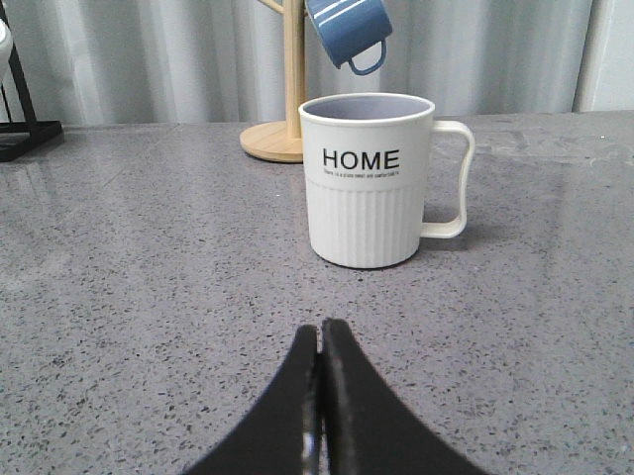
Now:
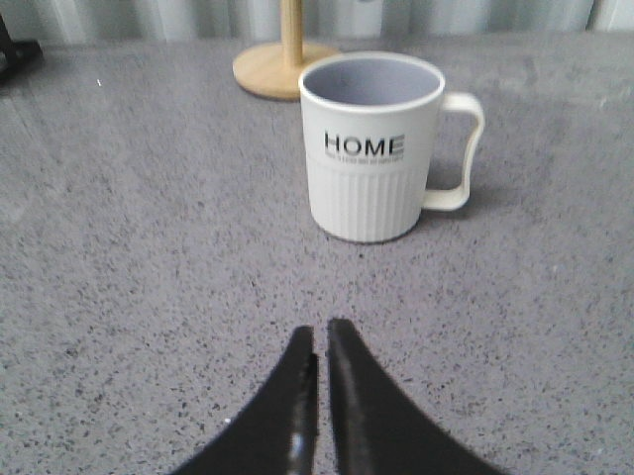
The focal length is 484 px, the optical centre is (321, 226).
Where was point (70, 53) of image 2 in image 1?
[88, 132]
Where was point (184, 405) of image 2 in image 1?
[171, 408]
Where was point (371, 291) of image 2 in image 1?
[371, 308]
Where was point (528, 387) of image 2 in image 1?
[540, 390]
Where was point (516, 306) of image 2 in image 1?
[522, 320]
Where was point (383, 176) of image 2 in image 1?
[380, 192]
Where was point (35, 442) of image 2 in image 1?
[7, 442]
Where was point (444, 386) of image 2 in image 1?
[449, 390]
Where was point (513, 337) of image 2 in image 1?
[521, 347]
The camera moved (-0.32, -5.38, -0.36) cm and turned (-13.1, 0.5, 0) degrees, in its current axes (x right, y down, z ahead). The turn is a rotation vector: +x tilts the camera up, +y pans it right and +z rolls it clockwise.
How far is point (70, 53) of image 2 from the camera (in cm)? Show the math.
In image 1: (88, 132)
Lens distortion: small
Corrected for the turn = (88, 132) rotated by (13.1, -0.5, 0) degrees = (65, 9)
Shift in y = 9 - 53 = -44 px
Pixels from centre = 9 - 226 = -217 px
Depth = (focal length * move down - pixels from centre * move ahead) / shift = (484 * (-5.38) - (-217) * (-0.36)) / (-44) = (-2603.92 - 78.12) / (-44) = -2682.04 / (-44) = 61.0 cm
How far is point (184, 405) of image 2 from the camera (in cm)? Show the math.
In image 1: (171, 408)
Lens distortion: small
Corrected for the turn = (171, 408) rotated by (13.1, -0.5, 0) degrees = (175, 290)
Shift in y = 290 - 405 = -115 px
Pixels from centre = 290 - 226 = 64 px
Depth = (focal length * move down - pixels from centre * move ahead) / shift = (484 * (-5.38) - 64 * (-0.36)) / (-115) = (-2603.92 - (-23.04)) / (-115) = -2580.88 / (-115) = 22.4 cm
